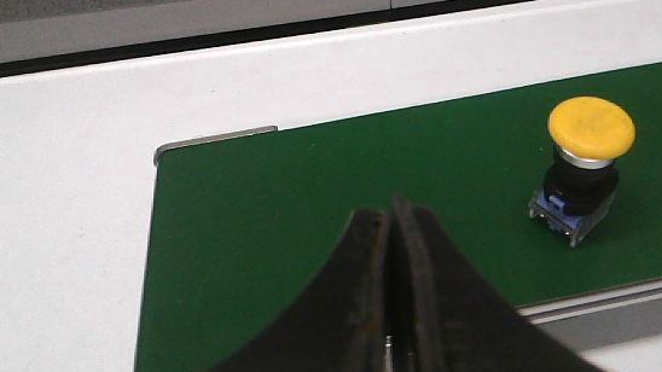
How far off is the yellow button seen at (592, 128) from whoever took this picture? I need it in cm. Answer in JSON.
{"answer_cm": 26.8}
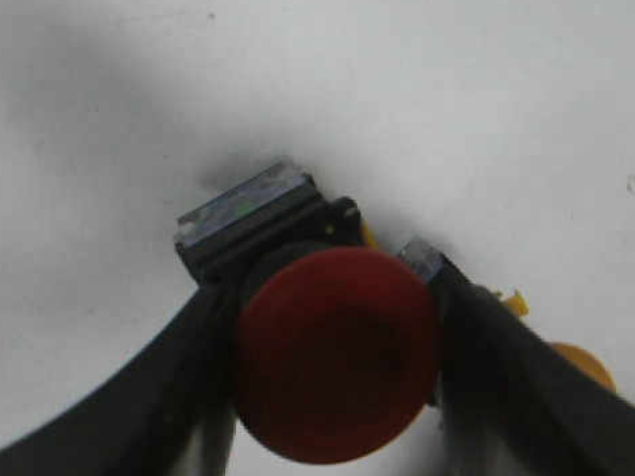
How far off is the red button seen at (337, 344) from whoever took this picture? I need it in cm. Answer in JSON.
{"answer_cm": 10.8}
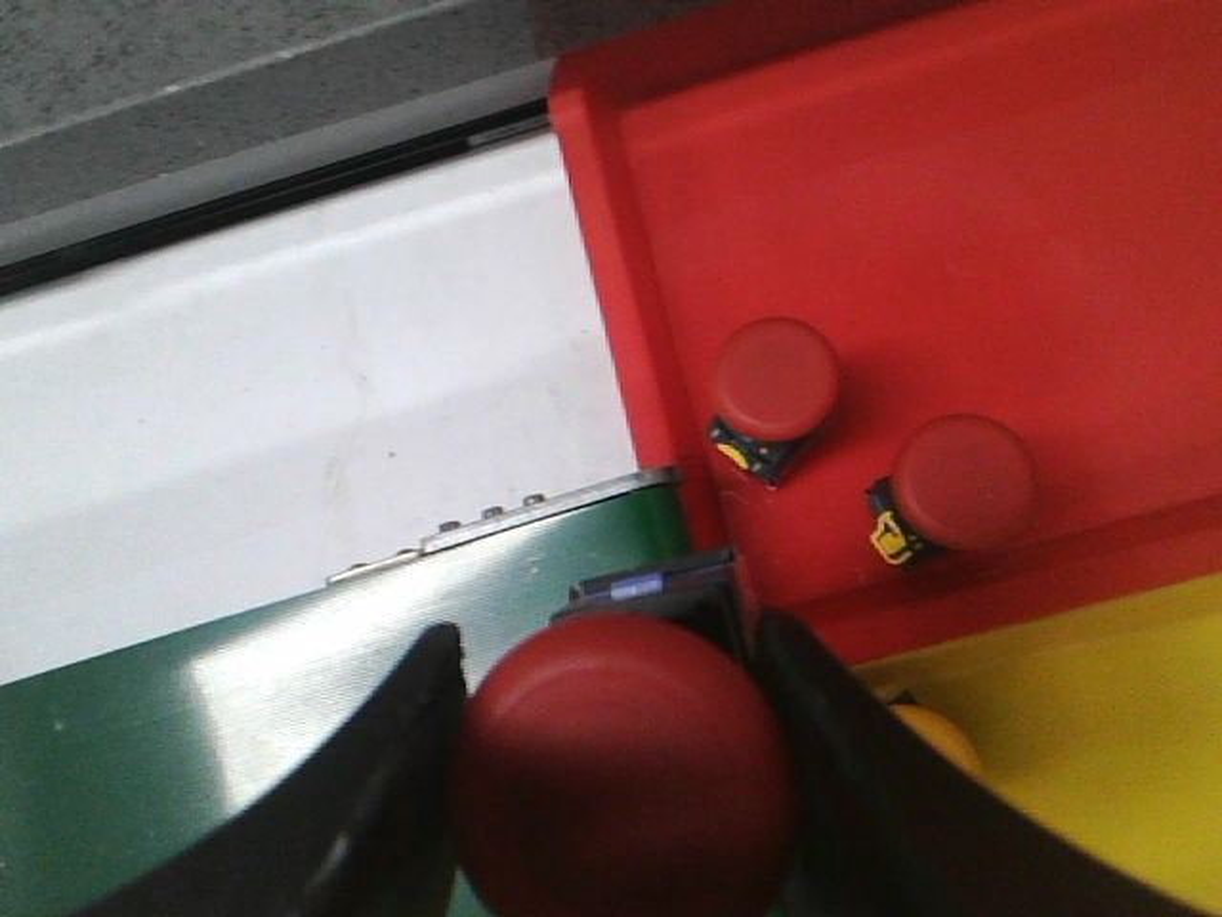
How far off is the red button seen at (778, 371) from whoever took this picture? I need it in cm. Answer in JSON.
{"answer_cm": 27.2}
